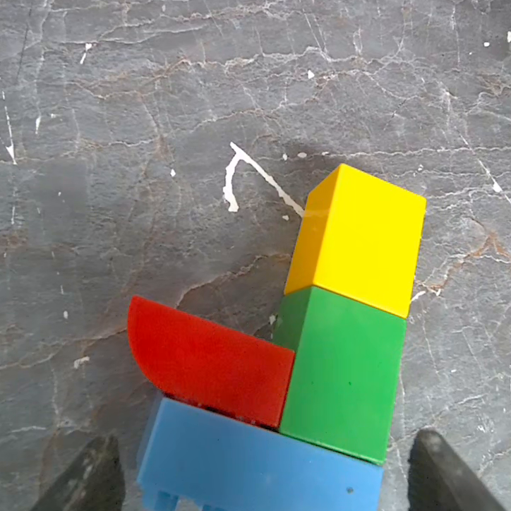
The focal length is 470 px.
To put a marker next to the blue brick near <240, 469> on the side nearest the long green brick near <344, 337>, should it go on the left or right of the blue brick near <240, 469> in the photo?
right

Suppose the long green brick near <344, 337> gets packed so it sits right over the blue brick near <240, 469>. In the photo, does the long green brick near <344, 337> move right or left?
left

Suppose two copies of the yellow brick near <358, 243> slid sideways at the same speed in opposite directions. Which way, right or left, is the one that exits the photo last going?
left

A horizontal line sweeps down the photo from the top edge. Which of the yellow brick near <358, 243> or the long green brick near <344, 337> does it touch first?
the yellow brick

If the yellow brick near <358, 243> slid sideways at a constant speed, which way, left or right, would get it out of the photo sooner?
right

